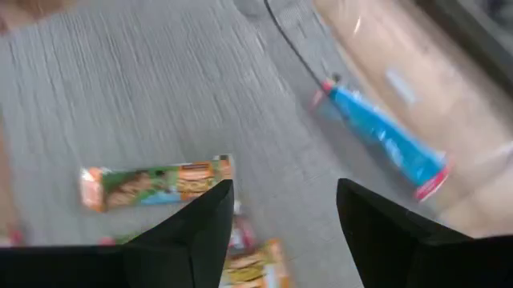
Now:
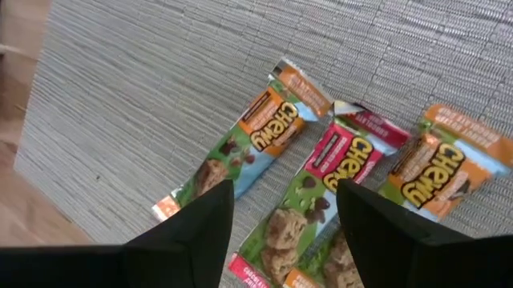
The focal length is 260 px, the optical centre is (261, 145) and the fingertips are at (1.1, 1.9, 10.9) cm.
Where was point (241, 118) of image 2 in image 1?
[182, 165]
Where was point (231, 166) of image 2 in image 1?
[154, 186]
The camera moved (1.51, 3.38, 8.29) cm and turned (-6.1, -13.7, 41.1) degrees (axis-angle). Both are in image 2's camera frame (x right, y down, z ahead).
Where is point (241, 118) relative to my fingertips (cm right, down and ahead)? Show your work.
In image 1: (182, 165)
Lens distortion: small
Corrected for the turn = (182, 165) rotated by (6.1, 13.7, -41.1) degrees = (263, 163)
Shift in y = 163 - 118 = 45 px
Pixels from centre = 163 - 145 = 18 px
Depth = (focal length × move down - pixels from centre × move ahead) / shift = (260 × 3.38 - 18 × 8.29) / 45 = (878.8 - 149.22) / 45 = 729.58 / 45 = 16.2 cm
Right of the camera = (x - centre x) × depth / focal length = (241 - 261) × 16.2 / 260 = -1.2 cm
Down from the camera = (y - centre y) × depth / focal length = (118 - 145) × 16.2 / 260 = -1.7 cm
From the fingertips = (right, down, depth) - fingertips = (-1.2, -1.7, 16.2) - (1.1, 1.9, 10.9) = (-2.3, -3.6, 5.3) cm
Between the fingers? no
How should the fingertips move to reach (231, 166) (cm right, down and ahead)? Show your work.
In image 1: (154, 186)
Lens distortion: small
Corrected for the turn = (154, 186) rotated by (6.1, 13.7, -41.1) degrees = (257, 194)
Shift in y = 194 - 166 = 28 px
Pixels from centre = 194 - 145 = 49 px
Depth = (focal length × move down - pixels from centre × move ahead) / shift = (260 × 3.38 - 49 × 8.29) / 28 = (878.8 - 406.21) / 28 = 472.59 / 28 = 16.9 cm
Right of the camera = (x - centre x) × depth / focal length = (231 - 261) × 16.9 / 260 = -1.9 cm
Down from the camera = (y - centre y) × depth / focal length = (166 - 145) × 16.9 / 260 = 1.4 cm
From the fingertips = (right, down, depth) - fingertips = (-1.9, 1.4, 16.9) - (1.1, 1.9, 10.9) = (-3.0, -0.5, 6.0) cm
Between the fingers? no
